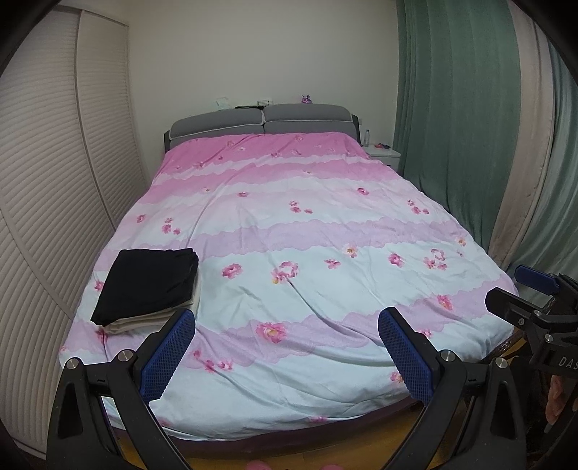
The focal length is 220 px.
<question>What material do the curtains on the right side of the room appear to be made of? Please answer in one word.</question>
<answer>Fabric</answer>
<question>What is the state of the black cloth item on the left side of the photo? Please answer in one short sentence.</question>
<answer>The black cloth item is folded.</answer>
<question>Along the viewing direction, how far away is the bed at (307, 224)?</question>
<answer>approximately 0.814 metres</answer>
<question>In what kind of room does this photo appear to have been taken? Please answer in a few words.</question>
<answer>A bedroom</answer>
